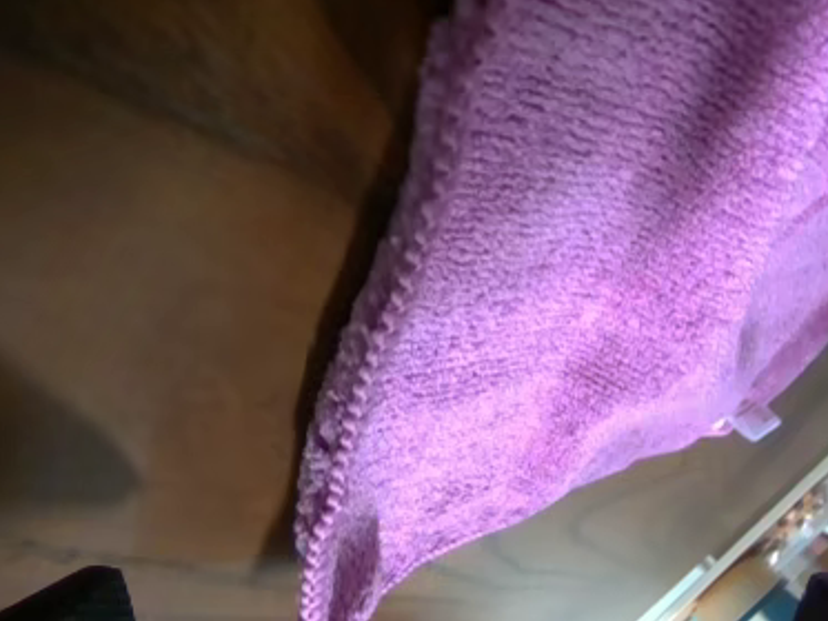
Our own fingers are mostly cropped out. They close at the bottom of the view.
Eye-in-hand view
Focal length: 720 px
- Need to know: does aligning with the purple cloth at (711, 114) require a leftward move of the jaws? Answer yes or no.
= No.
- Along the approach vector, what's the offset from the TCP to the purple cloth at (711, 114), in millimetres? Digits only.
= 53
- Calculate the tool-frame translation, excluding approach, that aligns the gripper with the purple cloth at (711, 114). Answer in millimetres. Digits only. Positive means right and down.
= 43, -55
